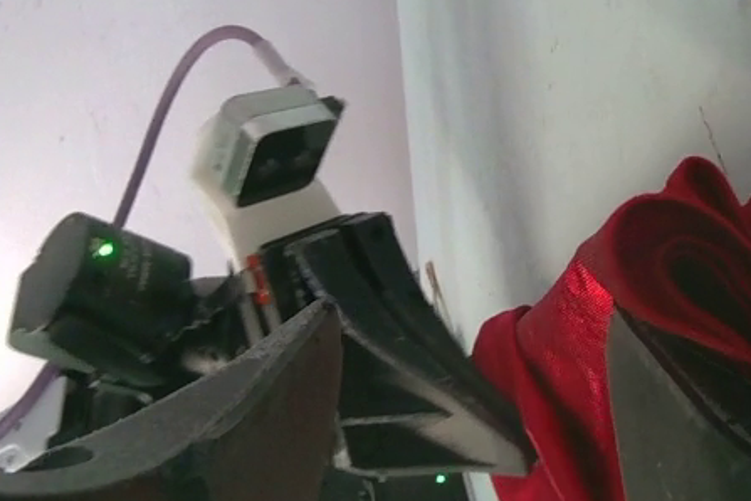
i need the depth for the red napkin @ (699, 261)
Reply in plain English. In this image, the depth of the red napkin @ (699, 261) is roughly 4in.
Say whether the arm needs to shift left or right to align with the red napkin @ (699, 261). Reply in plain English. Measured against the claw, the red napkin @ (699, 261) lies right.
